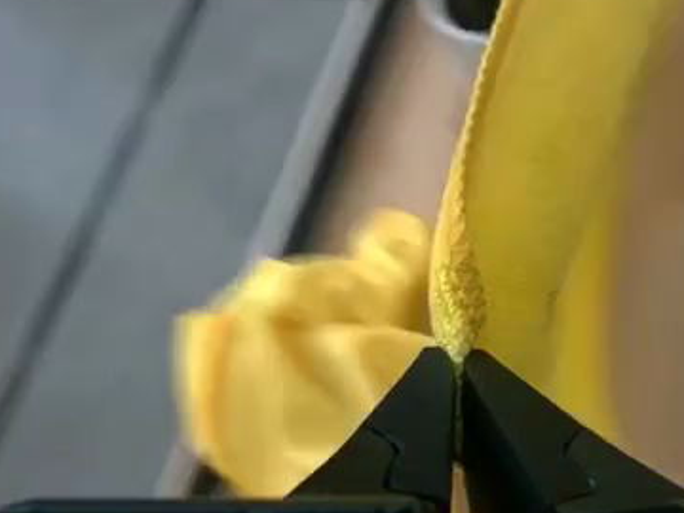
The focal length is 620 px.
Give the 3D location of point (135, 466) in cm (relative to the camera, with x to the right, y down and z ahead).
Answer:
(-48.2, 49.7, 149.5)

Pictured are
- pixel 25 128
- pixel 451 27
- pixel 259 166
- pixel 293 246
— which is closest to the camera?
pixel 451 27

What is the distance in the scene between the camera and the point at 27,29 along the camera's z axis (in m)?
2.435

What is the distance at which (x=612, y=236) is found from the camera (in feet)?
1.120

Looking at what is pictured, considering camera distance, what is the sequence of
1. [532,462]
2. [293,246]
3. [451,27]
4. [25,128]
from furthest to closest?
[25,128], [293,246], [451,27], [532,462]

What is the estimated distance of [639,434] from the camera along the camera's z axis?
0.977ft

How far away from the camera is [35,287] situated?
6.176 ft

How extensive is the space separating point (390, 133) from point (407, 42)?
7.9 cm

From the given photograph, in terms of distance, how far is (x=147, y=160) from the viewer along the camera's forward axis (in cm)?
188.3

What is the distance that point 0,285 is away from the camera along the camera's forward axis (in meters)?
1.951

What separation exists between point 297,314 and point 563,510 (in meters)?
0.299

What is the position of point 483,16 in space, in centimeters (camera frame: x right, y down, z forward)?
(8.5, -14.3, 36.1)

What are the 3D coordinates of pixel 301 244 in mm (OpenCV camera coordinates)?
(-27, -8, 436)

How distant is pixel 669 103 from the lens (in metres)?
0.356

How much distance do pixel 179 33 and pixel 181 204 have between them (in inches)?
25.30

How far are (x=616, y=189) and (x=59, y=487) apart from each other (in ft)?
5.265

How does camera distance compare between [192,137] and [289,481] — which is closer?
[289,481]

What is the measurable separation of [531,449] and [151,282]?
171.1 centimetres

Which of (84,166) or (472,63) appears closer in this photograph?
(472,63)

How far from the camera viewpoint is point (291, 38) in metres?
1.816

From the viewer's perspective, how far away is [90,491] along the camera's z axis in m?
1.524

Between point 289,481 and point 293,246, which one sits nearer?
point 289,481

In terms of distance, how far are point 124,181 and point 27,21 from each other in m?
1.023
